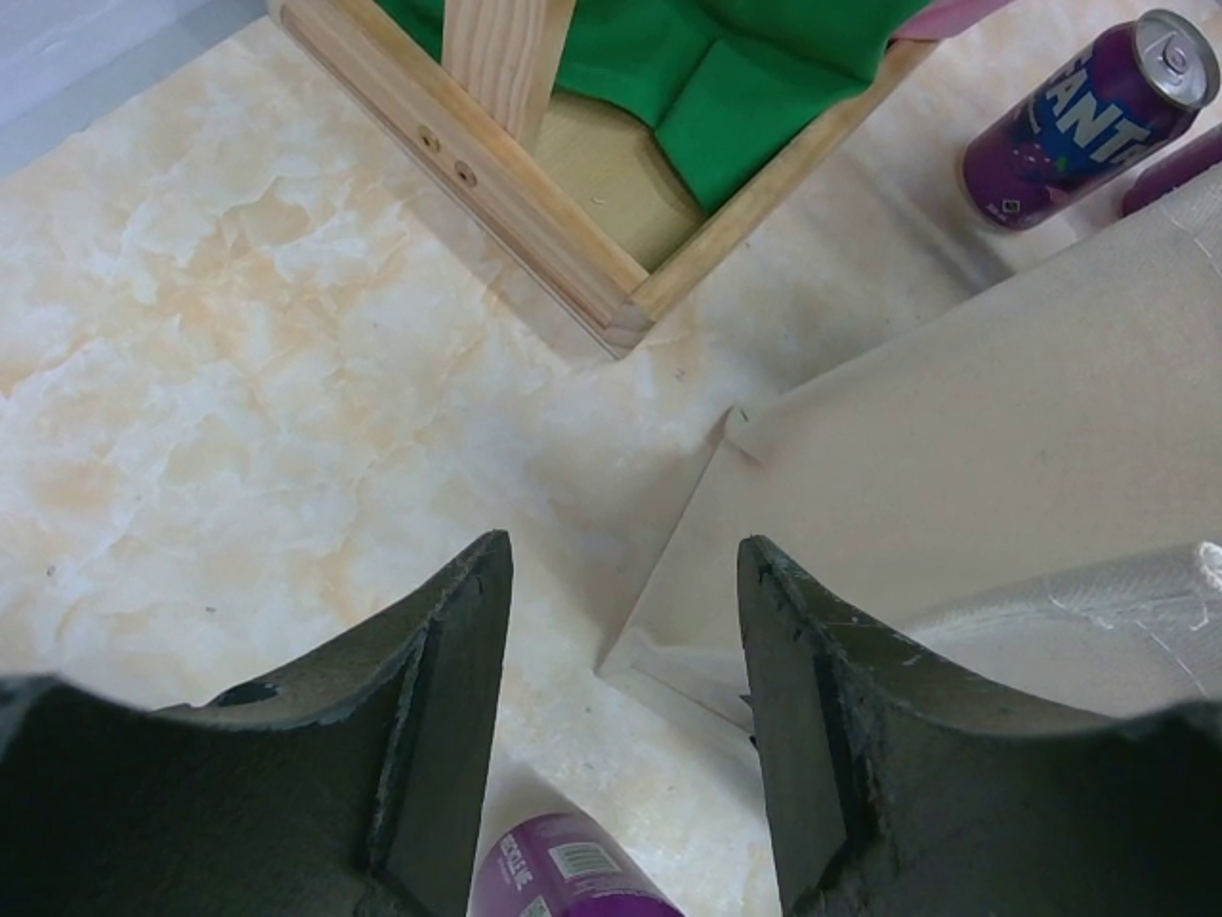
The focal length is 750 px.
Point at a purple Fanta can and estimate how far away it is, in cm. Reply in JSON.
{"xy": [1131, 94], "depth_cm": 35.2}
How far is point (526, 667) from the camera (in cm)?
32.3
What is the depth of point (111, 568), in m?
0.29
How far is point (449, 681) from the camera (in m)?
0.10
